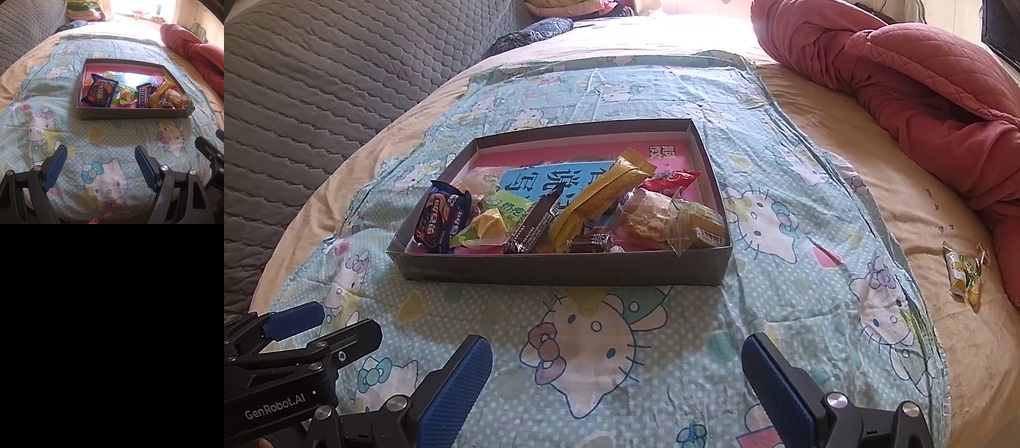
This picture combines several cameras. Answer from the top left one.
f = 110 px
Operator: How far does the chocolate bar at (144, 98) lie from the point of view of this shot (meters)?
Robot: 0.229 meters
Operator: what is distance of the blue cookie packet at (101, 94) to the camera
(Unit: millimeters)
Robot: 211 millimeters
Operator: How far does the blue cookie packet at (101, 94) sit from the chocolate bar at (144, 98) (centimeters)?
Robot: 9.5 centimeters
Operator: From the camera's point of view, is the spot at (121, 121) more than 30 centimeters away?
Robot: No
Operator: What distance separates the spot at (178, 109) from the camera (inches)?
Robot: 8.5 inches
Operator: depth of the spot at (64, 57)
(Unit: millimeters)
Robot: 384 millimeters
